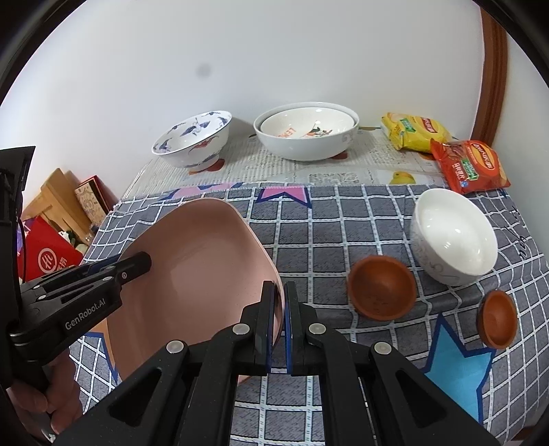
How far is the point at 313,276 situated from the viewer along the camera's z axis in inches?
8.98

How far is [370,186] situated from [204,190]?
0.267 metres

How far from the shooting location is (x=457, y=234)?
0.201m

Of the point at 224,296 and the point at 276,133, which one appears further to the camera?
the point at 276,133

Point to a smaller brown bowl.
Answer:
(499,319)

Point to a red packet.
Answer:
(468, 164)

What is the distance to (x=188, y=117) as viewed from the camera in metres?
0.436

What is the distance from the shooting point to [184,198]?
0.328 metres

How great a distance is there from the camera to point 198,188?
34.7 centimetres

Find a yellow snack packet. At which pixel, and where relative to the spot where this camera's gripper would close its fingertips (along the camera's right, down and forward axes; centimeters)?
(412, 130), offset (26.2, -24.1, 19.1)

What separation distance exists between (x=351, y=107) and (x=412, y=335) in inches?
18.40

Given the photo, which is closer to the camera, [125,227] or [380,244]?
[380,244]

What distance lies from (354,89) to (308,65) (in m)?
0.116

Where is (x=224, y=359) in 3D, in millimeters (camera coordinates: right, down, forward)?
(-18, 41, 59)

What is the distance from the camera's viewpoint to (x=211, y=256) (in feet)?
0.514

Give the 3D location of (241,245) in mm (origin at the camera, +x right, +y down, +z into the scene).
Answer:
(-27, 8, 152)

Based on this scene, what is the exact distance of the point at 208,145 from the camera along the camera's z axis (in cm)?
34.3

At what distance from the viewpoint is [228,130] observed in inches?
14.42

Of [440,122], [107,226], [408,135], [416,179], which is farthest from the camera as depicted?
[440,122]

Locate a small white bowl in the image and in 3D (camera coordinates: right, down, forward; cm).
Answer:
(453, 236), at (22.4, 0.3, 20.4)

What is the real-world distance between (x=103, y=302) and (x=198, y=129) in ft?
1.540
